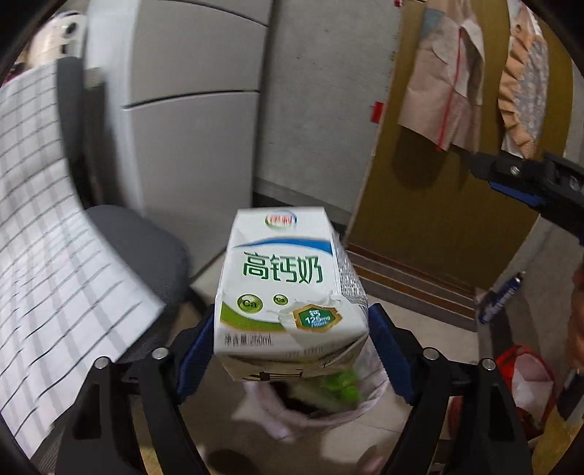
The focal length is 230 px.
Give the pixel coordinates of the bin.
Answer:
[328,413]

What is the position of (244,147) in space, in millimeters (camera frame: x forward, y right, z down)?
(748, -176, -355)

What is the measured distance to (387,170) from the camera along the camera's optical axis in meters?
0.689

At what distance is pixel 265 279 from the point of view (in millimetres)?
107

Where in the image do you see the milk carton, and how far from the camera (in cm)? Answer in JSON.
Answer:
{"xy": [288, 288], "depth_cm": 10.4}

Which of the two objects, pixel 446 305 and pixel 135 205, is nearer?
pixel 135 205

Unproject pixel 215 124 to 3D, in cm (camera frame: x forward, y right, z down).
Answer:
(57.2, -23.1, -35.9)

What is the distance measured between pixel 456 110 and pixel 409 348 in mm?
607

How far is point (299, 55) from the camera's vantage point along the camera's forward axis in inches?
23.42

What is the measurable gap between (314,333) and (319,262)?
0.133 feet

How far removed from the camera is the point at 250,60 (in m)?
0.541

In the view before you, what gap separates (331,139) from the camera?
754 mm

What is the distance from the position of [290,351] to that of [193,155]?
2.045 feet

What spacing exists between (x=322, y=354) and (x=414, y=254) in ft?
2.896

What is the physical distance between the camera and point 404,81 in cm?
48.6

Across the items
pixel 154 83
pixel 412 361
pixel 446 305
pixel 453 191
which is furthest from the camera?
pixel 446 305

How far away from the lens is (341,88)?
63.0cm

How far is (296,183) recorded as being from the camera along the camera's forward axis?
90.6cm

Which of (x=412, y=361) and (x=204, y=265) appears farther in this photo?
(x=204, y=265)
